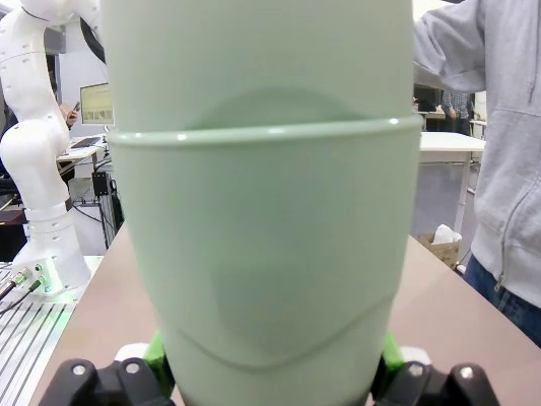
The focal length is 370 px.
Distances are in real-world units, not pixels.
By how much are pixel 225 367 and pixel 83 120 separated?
3.606 meters

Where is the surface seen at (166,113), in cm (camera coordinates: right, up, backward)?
(-1.8, 1.5, -5.9)

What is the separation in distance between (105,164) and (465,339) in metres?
2.331

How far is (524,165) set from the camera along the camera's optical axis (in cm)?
43.9

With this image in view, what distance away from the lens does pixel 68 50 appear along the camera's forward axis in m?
5.180

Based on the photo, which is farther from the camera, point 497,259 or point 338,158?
point 497,259

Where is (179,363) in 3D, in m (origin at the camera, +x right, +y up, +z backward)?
(-0.023, -0.041, -0.084)

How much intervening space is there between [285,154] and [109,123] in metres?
3.230

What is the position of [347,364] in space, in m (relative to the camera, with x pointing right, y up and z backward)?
(0.019, -0.039, -0.080)

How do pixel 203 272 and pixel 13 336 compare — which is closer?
pixel 203 272

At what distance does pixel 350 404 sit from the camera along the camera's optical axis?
0.089 metres

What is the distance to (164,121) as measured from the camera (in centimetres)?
6.0

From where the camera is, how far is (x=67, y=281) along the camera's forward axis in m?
0.746

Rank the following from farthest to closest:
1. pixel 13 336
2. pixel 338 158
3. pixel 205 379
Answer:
pixel 13 336
pixel 205 379
pixel 338 158

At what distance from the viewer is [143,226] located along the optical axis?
69 mm

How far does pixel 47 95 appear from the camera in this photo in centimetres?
67.8

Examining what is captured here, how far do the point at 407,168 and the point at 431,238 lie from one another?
267.0 centimetres

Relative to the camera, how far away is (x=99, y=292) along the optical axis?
20.47 inches

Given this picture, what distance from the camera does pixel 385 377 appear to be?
9.7 centimetres

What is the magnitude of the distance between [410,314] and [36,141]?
727 millimetres

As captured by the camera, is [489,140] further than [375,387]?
Yes

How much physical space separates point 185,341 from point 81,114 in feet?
11.952

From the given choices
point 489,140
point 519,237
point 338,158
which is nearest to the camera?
point 338,158
